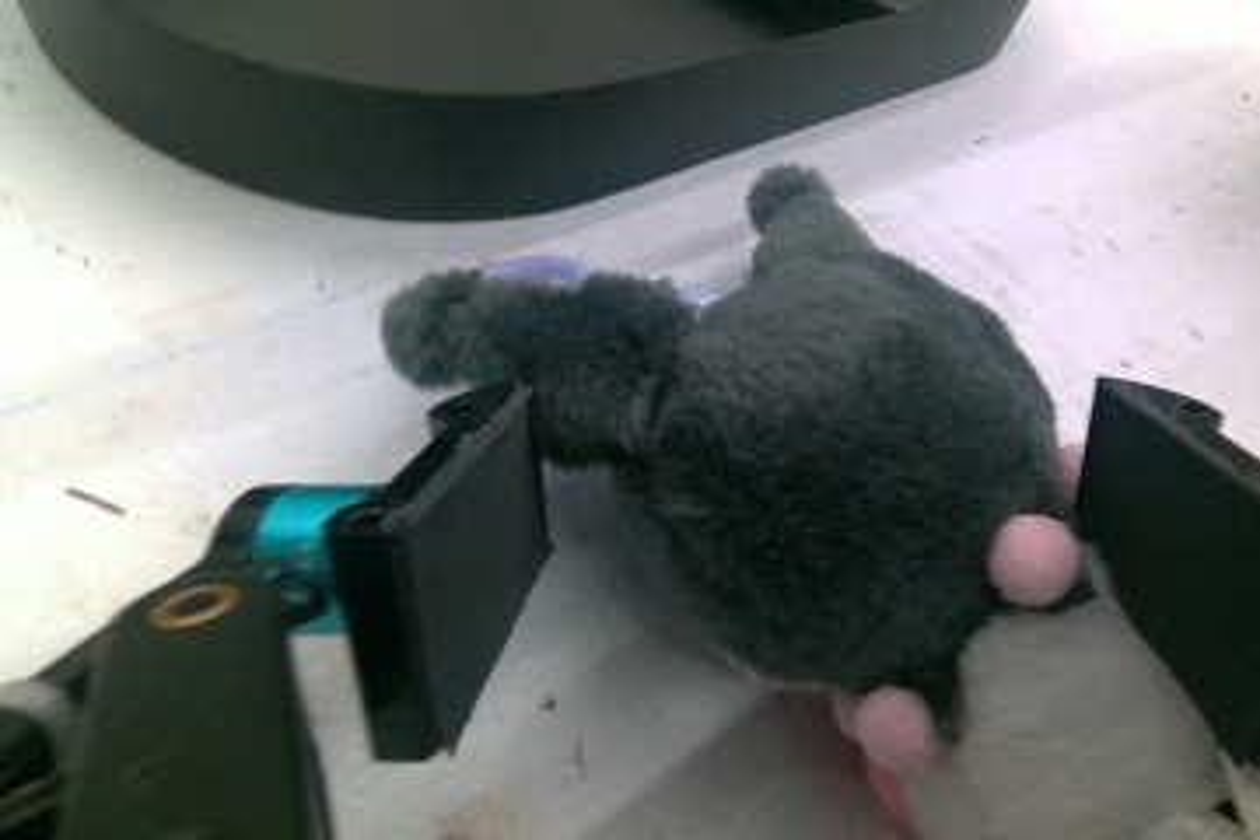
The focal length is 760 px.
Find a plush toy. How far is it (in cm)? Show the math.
Location: (824, 491)
Endpoints: (656, 527), (889, 252)
Size in the image = √((889 − 656)² + (527 − 252)²) = 360 px
Physical size ≈ 4.9 cm
Depth = focal length × physical size ÷ size in the image = 760 × 4.9 ÷ 360 = 10.3 cm
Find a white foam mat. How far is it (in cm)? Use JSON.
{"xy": [215, 334], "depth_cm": 12.4}
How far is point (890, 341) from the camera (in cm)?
10.1
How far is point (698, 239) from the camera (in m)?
0.173
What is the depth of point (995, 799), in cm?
9.2
